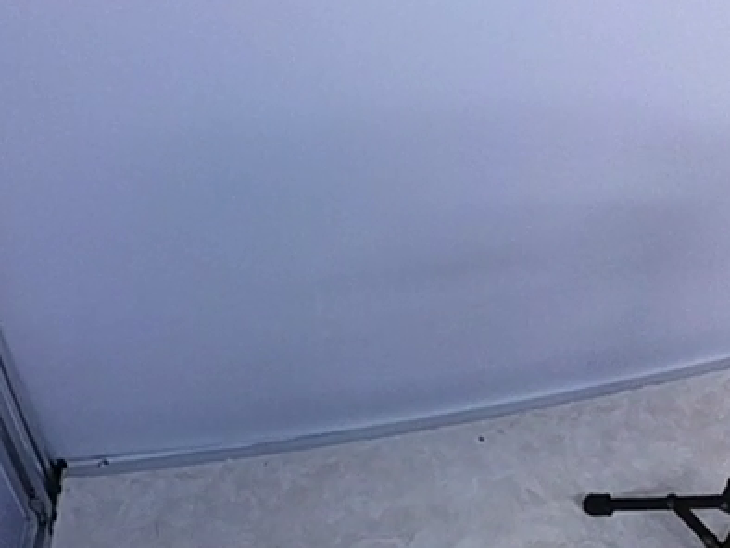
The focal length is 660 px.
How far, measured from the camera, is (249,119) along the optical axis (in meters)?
0.405

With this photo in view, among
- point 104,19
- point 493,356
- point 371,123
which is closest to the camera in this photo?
point 104,19

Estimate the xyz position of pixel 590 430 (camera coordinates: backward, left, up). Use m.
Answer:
(-0.502, -0.184, -0.126)

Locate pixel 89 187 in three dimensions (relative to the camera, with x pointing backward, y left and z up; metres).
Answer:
(-0.403, 0.180, 0.058)

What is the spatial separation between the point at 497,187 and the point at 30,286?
0.339 meters

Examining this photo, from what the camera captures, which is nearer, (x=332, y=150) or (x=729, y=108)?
(x=332, y=150)

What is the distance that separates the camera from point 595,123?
450mm

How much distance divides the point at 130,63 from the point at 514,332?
0.351 metres

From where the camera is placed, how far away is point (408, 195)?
0.449 metres

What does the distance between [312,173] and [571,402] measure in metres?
0.295

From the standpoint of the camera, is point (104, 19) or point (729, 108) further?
point (729, 108)

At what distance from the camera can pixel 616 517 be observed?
0.420 m

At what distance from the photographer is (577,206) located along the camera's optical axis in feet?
1.570

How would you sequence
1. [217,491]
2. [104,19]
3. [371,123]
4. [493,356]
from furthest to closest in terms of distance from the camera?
[493,356] → [217,491] → [371,123] → [104,19]

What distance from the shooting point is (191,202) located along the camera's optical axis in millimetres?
421

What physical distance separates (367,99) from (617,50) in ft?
0.611

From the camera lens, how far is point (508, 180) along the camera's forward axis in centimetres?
45.8

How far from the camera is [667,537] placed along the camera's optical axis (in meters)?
0.398

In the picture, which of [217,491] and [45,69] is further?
[217,491]

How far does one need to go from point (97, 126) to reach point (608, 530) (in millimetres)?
435

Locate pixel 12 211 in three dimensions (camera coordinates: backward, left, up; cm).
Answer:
(-39.7, 23.7, 4.5)

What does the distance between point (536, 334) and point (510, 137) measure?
172 millimetres

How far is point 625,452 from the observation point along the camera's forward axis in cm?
47.8
